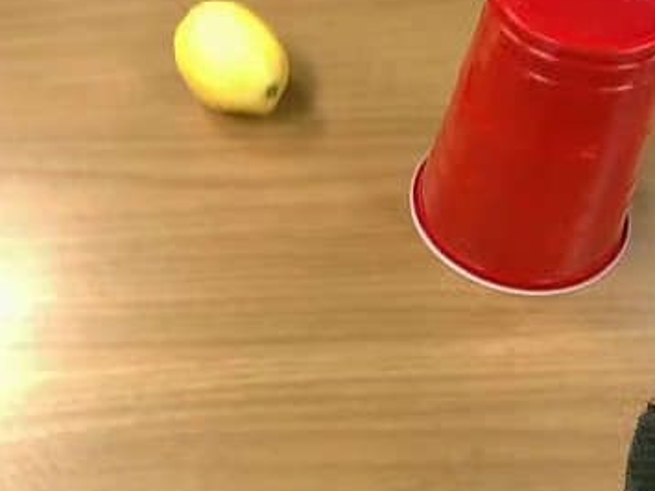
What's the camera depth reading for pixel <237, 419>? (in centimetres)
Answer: ~27.2 cm
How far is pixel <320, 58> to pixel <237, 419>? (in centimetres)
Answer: ~20.7 cm
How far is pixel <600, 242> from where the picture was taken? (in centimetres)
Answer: ~29.7 cm
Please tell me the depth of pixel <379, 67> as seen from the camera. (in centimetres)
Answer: ~38.5 cm
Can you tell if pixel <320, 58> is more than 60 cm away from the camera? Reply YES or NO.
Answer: NO
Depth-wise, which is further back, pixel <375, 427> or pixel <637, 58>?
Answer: pixel <375, 427>
